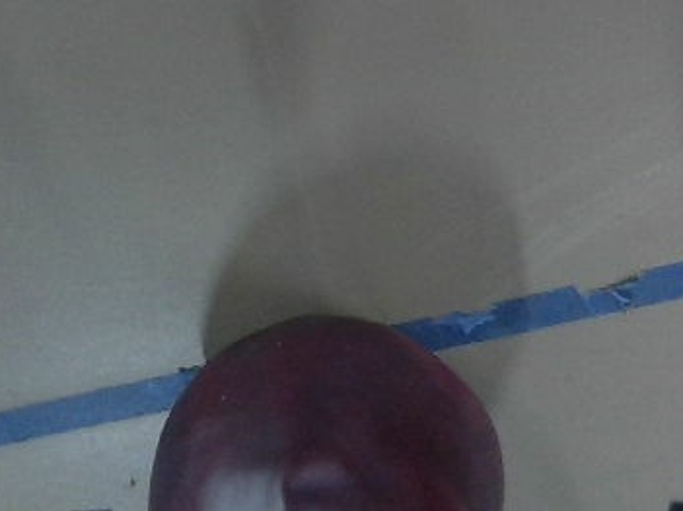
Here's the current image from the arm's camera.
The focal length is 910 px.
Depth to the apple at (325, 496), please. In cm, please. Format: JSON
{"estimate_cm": 16.6}
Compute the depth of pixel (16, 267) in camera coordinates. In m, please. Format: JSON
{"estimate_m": 0.219}
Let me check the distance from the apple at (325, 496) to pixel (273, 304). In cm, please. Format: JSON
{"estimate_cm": 6.7}
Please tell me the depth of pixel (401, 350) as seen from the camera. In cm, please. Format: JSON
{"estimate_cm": 20.1}
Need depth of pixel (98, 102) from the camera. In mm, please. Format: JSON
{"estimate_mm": 204}
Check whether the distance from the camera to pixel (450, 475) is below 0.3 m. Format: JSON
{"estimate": true}
